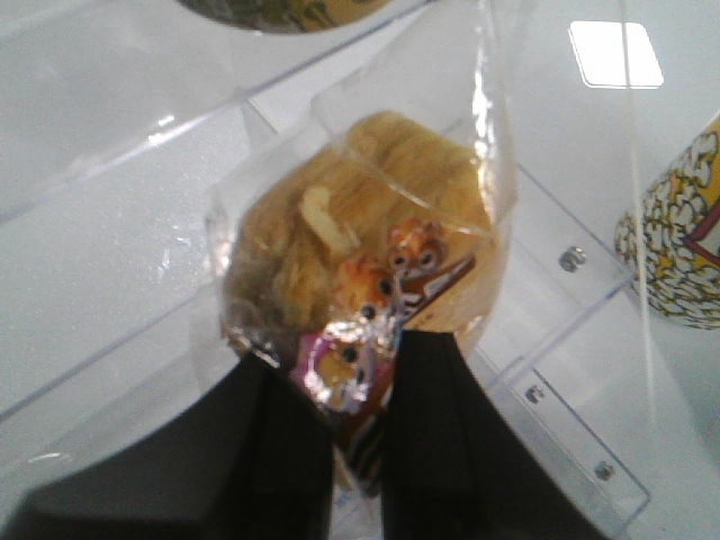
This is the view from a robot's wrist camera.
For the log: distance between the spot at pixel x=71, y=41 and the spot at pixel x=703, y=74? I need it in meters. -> About 0.44 m, straight-line.
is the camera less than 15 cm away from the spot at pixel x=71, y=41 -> no
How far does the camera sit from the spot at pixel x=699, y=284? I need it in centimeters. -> The spot at pixel x=699, y=284 sits about 28 cm away.
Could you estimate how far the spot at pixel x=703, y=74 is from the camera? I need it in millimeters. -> The depth is 406 mm.
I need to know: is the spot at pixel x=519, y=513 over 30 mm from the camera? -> yes
